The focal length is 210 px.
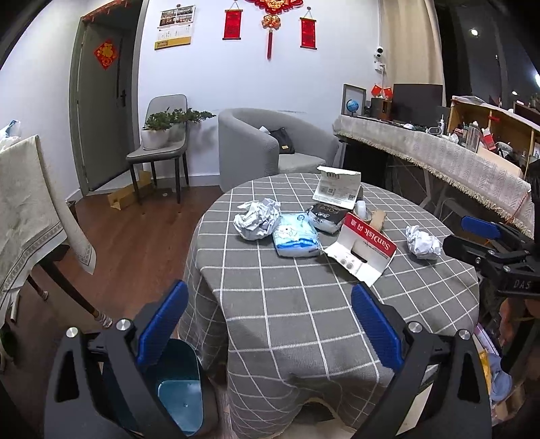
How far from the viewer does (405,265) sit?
0.767 feet

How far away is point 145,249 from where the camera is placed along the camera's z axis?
0.997 metres

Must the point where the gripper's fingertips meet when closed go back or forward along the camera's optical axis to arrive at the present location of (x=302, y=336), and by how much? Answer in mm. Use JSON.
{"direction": "forward", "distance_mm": 24}

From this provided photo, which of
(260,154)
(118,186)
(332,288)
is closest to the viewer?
(332,288)

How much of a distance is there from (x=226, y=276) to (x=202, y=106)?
1.641 m

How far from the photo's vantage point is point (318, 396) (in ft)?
0.446

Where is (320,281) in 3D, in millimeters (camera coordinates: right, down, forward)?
(56, 62, 212)

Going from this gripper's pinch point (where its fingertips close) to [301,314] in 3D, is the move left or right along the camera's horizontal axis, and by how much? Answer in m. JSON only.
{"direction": "right", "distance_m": 0.031}

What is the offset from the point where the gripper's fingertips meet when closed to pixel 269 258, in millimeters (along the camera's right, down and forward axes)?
(2, 6, 111)

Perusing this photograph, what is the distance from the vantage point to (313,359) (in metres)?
0.136

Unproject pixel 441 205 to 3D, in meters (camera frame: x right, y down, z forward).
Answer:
(1.064, -0.112, 0.942)

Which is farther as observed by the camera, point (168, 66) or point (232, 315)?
point (168, 66)

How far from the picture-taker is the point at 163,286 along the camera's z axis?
0.804 metres

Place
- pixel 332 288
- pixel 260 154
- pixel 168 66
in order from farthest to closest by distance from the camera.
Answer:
pixel 168 66, pixel 260 154, pixel 332 288

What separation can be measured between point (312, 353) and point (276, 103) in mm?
1743

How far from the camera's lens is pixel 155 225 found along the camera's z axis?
47.04 inches

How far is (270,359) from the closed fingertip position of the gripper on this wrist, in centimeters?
7.8

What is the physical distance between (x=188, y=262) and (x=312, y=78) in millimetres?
1758

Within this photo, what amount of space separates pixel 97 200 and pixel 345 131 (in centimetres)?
234.3

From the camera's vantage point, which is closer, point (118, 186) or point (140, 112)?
point (140, 112)

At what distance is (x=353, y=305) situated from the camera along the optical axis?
10.5 centimetres

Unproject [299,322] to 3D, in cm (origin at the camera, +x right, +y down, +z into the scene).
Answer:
(2.7, 8.7, 16.8)

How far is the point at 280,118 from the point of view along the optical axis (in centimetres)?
147.0

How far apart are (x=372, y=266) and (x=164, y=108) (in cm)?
170.4

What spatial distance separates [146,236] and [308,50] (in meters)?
1.864

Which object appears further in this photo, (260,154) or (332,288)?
(260,154)

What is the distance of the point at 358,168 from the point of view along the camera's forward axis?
1.616 metres
